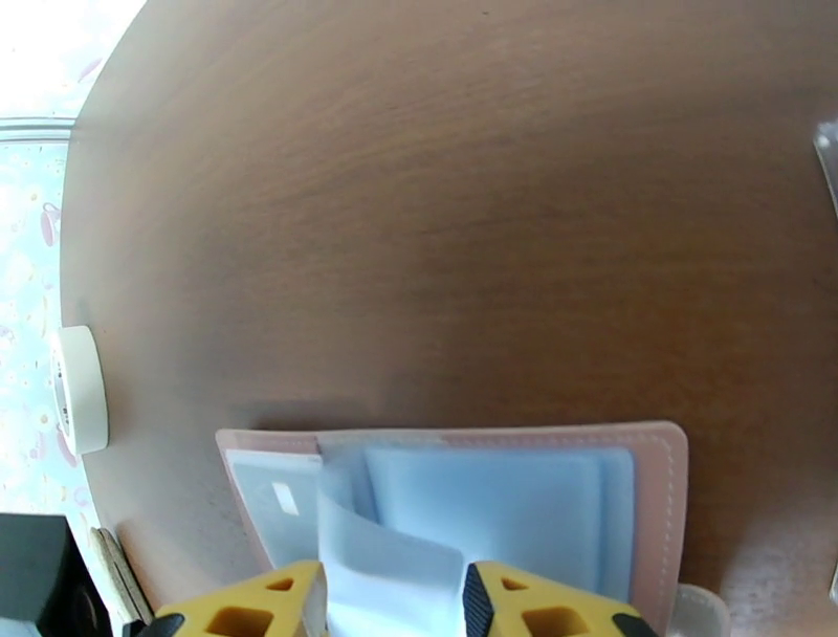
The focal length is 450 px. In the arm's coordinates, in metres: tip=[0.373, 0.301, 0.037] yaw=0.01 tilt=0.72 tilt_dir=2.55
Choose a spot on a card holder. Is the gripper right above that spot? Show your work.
Card holder: at (661, 503)
Where the gripper would land: (463, 535)
Offset right in the image ≈ 0.047 m
Offset up in the image ≈ 0.016 m
Image right, in the arm's axes = (cos(yaw), sin(yaw)) = (cos(0.01), sin(0.01)) = (1.000, 0.010)
Image up, in the arm's axes = (-sin(yaw), cos(yaw)) = (-0.010, 1.000)
Move = offset right × image right + offset up × image up = 0.047 × (1.000, 0.010) + 0.016 × (-0.010, 1.000) = (0.047, 0.016) m
Target = tip + move = (0.373, 0.301) + (0.047, 0.016) = (0.420, 0.317) m
Distance to move = √(0.047² + 0.016²) = 0.050 m
Lined up (within 0.02 m)? 0.050 ≥ 0.02, so no
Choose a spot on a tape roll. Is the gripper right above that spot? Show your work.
Tape roll: at (78, 391)
Where the gripper would land: (463, 535)
Offset right in the image ≈ -0.329 m
Offset up in the image ≈ -0.001 m
Image right, in the arm's axes = (cos(yaw), sin(yaw)) = (cos(0.01), sin(0.01)) = (1.000, 0.010)
Image up, in the arm's axes = (-sin(yaw), cos(yaw)) = (-0.010, 1.000)
Move = offset right × image right + offset up × image up = -0.329 × (1.000, 0.010) + (-0.001) × (-0.010, 1.000) = (-0.329, -0.004) m
Target = tip + move = (0.373, 0.301) + (-0.329, -0.004) = (0.044, 0.297) m
Distance to move = √((-0.329)² + (-0.004)²) = 0.329 m
Lined up (within 0.02 m)? 0.329 ≥ 0.02, so no
